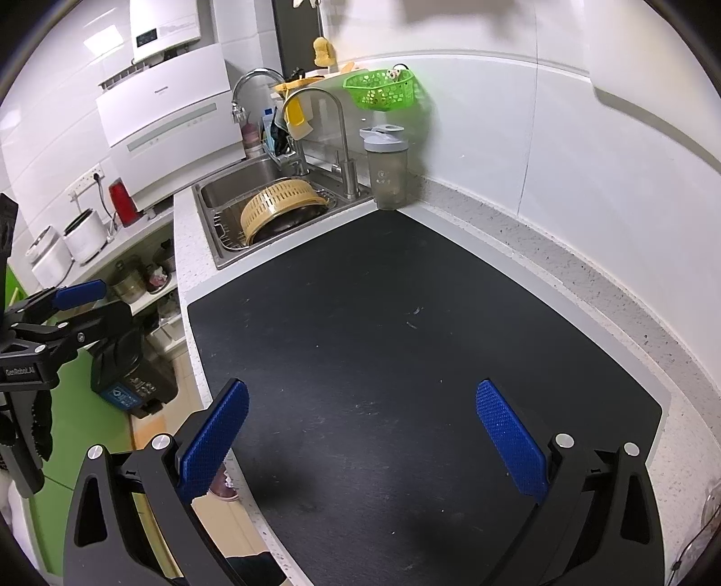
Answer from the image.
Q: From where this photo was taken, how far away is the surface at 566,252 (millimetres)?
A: 345 mm
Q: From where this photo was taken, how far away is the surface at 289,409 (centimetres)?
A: 28.9 cm
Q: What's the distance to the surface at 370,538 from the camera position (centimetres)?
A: 18.7 cm
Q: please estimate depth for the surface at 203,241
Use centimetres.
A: 57.5 cm
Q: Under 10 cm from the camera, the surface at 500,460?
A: no
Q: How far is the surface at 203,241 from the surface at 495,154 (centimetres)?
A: 64.5 cm
